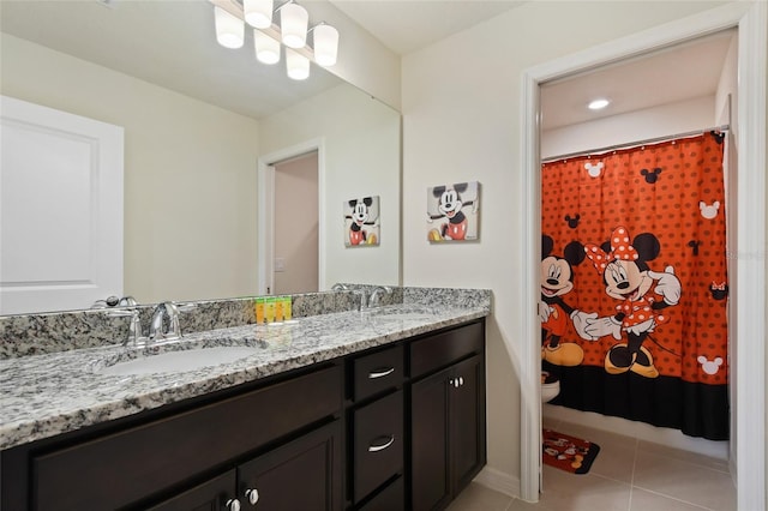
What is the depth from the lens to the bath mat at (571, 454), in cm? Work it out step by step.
Edges: (542, 434), (599, 451)
True span across the line of sight ≈ 35.3 cm
Apparent span = √((599 − 542)² + (451 − 434)²) = 59 px
Focal length ≈ 380 px
Distance = focal length × true span ÷ apparent span = 380 × 35.3 ÷ 59 = 227.4 cm
